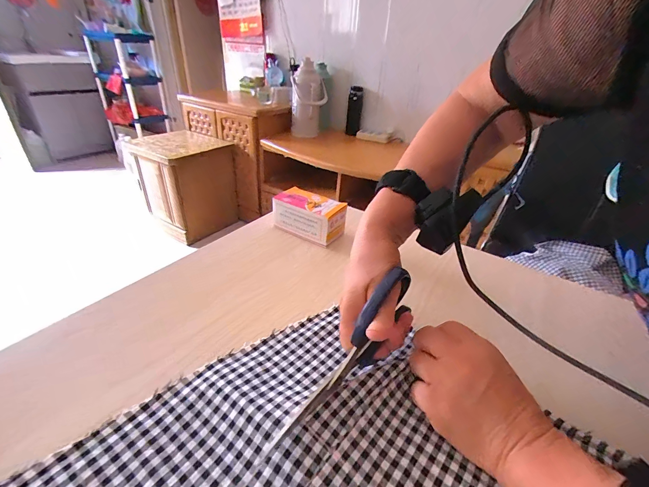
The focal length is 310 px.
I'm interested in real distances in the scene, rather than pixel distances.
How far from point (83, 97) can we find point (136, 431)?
2.667m

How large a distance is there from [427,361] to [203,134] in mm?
1812

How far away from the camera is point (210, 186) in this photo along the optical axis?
168.4cm

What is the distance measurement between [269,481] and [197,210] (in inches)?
65.49

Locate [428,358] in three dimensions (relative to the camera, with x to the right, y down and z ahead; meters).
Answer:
(0.089, 0.098, 0.266)

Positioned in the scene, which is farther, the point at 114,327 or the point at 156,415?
the point at 114,327

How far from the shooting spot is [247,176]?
5.785 ft

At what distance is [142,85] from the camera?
2367 millimetres

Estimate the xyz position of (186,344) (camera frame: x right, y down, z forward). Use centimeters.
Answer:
(-14.2, 10.4, 32.0)

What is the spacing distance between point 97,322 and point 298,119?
4.954 ft

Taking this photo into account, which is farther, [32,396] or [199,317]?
[199,317]

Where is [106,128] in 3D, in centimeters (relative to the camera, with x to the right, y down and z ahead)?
(-161.1, -85.3, 230.5)

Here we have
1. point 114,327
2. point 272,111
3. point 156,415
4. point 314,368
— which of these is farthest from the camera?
point 272,111

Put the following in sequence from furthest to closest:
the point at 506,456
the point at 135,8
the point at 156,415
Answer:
1. the point at 135,8
2. the point at 156,415
3. the point at 506,456

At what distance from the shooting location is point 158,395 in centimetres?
26.8

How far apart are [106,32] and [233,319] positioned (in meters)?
2.539

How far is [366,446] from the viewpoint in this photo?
9.49 inches

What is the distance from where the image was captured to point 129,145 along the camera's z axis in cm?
147.5

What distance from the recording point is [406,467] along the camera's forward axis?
0.233 metres

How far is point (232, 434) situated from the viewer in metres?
0.243

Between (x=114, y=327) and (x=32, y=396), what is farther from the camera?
(x=114, y=327)

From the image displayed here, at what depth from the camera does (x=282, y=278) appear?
16.57 inches

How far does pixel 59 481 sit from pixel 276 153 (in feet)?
4.685
